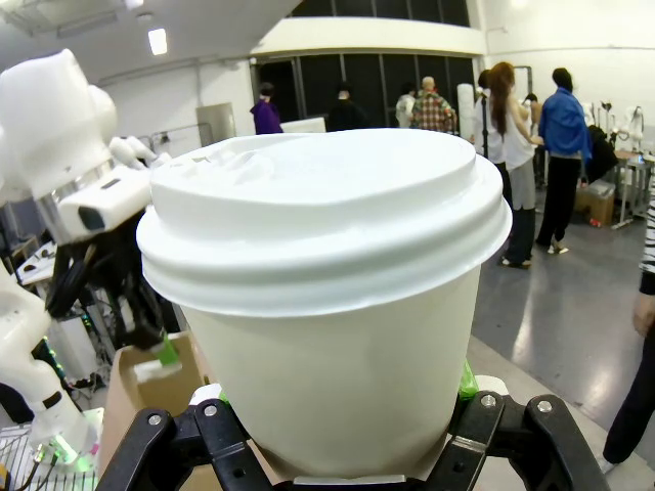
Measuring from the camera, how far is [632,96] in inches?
139.67

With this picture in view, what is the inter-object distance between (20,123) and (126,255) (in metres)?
0.159

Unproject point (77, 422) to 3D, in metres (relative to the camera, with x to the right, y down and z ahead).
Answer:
(-0.618, 0.419, 0.703)

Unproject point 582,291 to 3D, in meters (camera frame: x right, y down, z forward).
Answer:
(1.995, 0.294, 2.427)

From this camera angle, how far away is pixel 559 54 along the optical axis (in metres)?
4.557

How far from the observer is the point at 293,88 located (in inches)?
240.65

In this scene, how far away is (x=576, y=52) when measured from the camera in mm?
4224

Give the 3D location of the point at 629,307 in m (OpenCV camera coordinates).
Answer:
(2.237, 0.400, 2.087)

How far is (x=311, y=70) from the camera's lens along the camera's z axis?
6093 millimetres

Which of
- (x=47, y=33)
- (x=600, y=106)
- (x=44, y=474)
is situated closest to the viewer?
(x=44, y=474)

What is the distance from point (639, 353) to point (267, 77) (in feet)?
21.006

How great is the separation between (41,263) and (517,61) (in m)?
7.301

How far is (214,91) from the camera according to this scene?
5.767 metres

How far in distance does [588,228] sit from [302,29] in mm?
5408

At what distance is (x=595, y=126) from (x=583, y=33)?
211.3cm

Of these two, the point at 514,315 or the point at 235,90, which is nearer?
the point at 514,315

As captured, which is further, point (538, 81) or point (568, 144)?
point (538, 81)

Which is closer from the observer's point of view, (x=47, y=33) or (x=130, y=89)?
(x=47, y=33)

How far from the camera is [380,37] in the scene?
235.41 inches

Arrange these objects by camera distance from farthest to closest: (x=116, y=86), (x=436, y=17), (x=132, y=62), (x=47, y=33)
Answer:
1. (x=436, y=17)
2. (x=116, y=86)
3. (x=132, y=62)
4. (x=47, y=33)

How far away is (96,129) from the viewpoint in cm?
28.0

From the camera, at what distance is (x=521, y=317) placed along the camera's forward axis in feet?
7.505

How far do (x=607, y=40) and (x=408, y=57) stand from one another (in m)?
3.721
